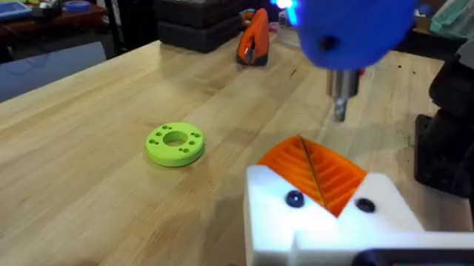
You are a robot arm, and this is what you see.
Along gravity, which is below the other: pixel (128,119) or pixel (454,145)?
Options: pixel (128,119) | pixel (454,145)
pixel (128,119)
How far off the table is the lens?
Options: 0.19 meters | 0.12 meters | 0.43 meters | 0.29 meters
0.29 meters
